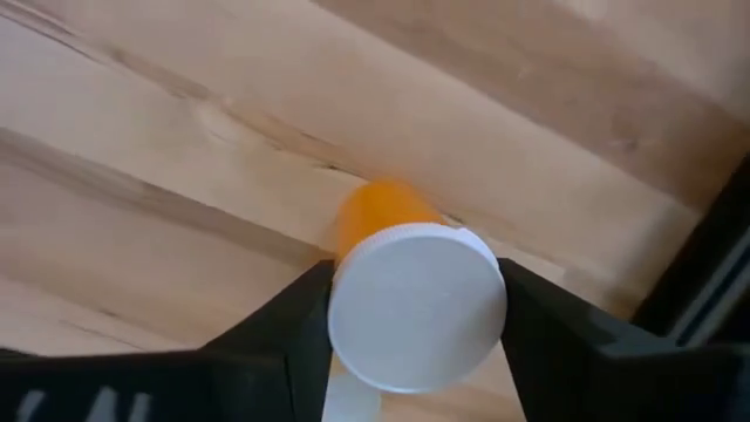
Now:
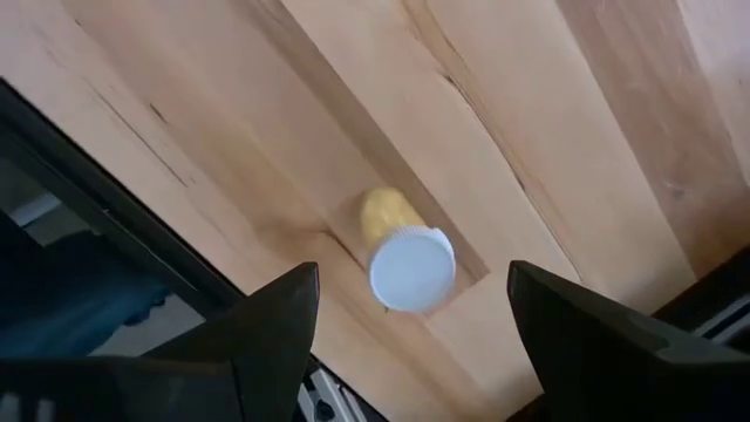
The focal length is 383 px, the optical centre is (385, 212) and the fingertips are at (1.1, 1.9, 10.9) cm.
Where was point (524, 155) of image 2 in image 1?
[443, 192]
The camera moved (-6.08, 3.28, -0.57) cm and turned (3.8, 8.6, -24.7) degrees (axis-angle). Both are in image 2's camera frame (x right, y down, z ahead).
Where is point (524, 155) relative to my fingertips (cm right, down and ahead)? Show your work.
Match in image 1: (443, 192)
Lens distortion: small
With the camera's turn undone = (443, 192) rotated by (-3.8, -8.6, 24.7) degrees = (384, 230)
Shift in x = 384 - 524 = -140 px
Pixels from centre = 384 - 385 = -1 px
Depth = (focal length * move right - pixels from centre * move ahead) / shift = (383 * (-6.08) - (-1) * (-0.57)) / (-140) = (-2328.64 - 0.57) / (-140) = -2329.21 / (-140) = 16.6 cm
Right of the camera = (x - centre x) * depth / focal length = (524 - 385) * 16.6 / 383 = 6.0 cm
Down from the camera = (y - centre y) * depth / focal length = (155 - 212) * 16.6 / 383 = -2.5 cm
Offset = (right, down, depth) - fingertips = (6.0, -2.5, 16.6) - (1.1, 1.9, 10.9) = (4.9, -4.4, 5.7) cm
Is that point where the fingertips would close? no
